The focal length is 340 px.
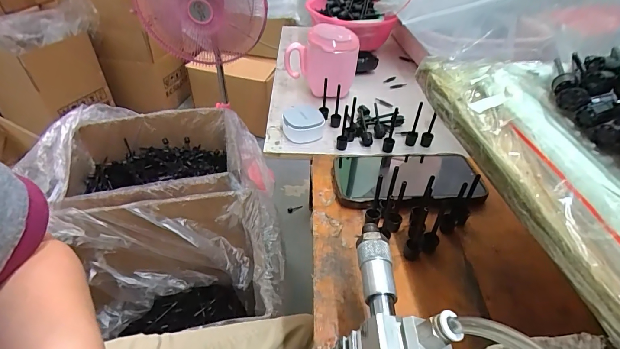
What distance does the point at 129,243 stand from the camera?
0.732 metres

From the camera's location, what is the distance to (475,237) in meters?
0.346

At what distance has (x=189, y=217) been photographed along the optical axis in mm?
757

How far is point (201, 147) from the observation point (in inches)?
42.22

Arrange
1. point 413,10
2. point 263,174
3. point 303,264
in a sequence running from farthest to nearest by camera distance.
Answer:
point 303,264, point 263,174, point 413,10

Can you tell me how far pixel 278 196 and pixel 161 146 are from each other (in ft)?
1.648

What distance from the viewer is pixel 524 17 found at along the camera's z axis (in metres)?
0.529

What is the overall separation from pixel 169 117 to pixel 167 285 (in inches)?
18.86

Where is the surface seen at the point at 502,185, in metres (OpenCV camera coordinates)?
(0.115, 0.007, 0.204)

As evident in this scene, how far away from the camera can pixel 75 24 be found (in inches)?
56.77

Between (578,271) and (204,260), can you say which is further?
(204,260)

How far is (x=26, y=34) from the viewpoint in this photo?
60.67 inches

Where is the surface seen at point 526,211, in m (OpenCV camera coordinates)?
(0.118, 0.020, 0.186)

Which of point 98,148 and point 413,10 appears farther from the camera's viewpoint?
point 98,148

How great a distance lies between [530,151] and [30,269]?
34.7 cm

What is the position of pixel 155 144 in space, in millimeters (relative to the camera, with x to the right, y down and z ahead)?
(-467, -90, 1031)

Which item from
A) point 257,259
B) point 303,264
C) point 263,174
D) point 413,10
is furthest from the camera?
point 303,264

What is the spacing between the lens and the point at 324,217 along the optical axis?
0.358 metres

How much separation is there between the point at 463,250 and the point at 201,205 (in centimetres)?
56.6

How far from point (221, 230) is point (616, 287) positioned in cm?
72.0

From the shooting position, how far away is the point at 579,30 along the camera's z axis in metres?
0.556

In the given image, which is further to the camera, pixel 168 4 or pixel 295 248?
pixel 295 248

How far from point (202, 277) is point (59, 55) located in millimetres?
1323
